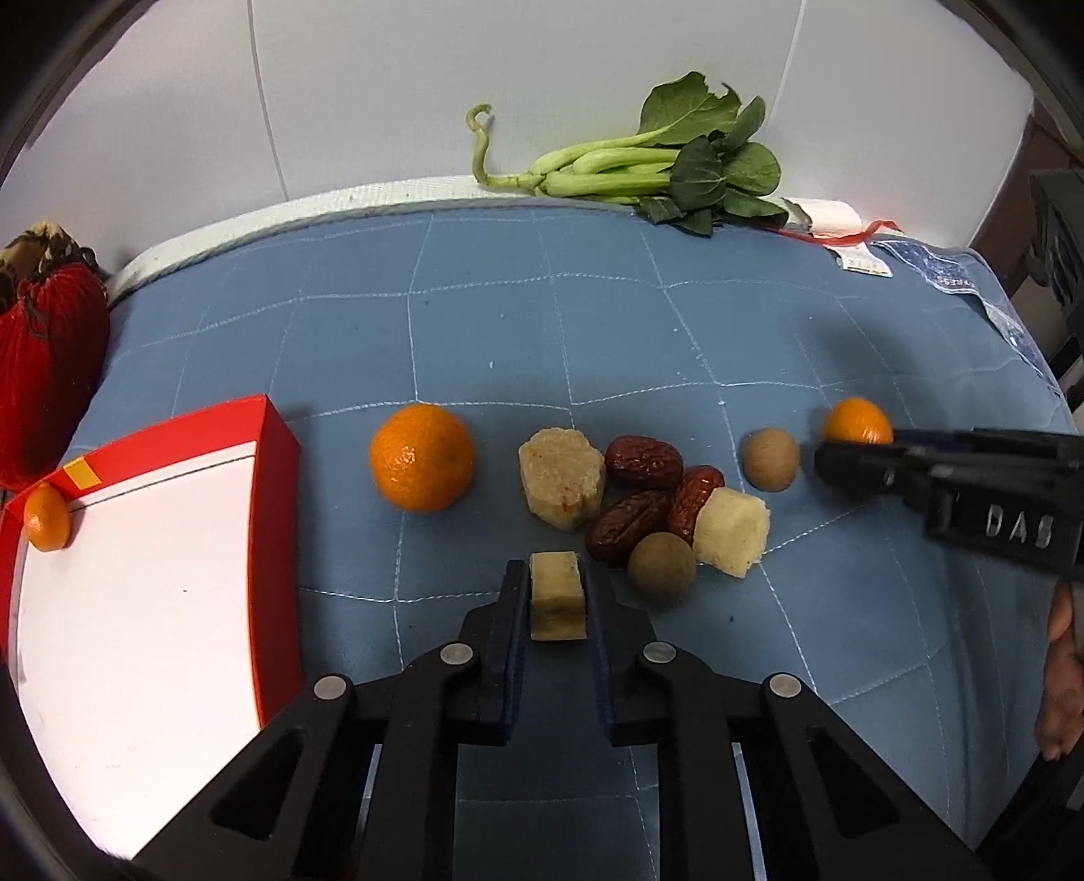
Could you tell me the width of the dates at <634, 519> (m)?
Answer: 0.015 meters
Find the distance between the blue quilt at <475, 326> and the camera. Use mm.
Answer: 174 millimeters
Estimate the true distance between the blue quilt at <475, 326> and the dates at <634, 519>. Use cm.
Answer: 10.8 centimeters
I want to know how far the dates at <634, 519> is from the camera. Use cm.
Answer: 13.0 centimeters
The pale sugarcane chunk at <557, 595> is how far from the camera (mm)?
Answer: 106 millimeters
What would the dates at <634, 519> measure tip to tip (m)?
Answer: 0.034 meters
